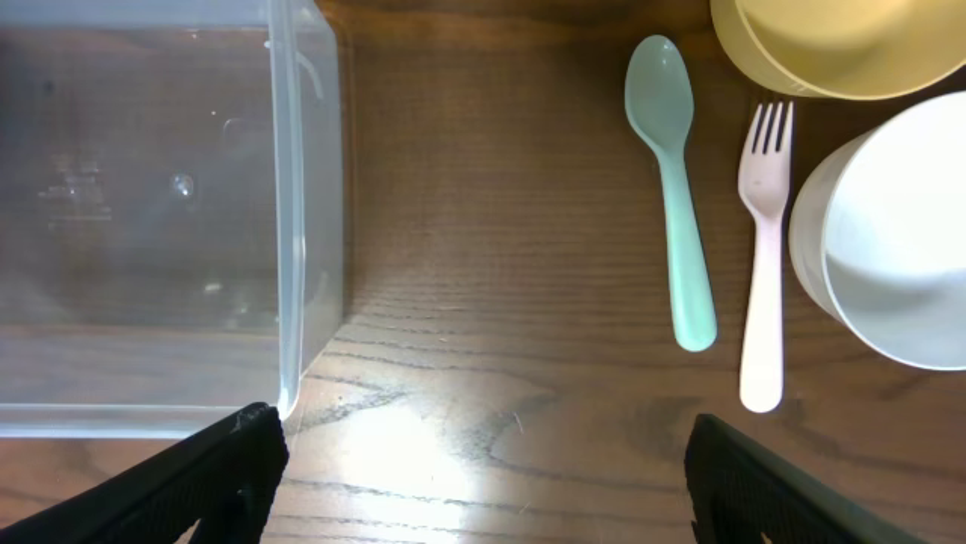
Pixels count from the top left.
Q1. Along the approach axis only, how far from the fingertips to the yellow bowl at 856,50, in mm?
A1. About 192 mm

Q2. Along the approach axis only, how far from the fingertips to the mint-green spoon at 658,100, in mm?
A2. About 182 mm

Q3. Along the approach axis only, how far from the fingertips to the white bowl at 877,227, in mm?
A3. About 167 mm

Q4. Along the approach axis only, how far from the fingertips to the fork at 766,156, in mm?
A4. About 177 mm

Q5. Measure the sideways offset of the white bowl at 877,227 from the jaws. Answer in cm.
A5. Right: 20.5 cm

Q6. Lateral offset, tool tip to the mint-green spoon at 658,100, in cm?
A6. Right: 8.8 cm

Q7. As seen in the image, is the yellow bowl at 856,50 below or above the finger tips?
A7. Above

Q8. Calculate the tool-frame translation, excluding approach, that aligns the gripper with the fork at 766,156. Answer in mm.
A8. Right: 144 mm and up: 21 mm

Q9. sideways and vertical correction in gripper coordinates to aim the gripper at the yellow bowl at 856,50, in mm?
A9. Right: 185 mm and up: 70 mm

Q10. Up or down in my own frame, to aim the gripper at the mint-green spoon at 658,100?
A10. Up

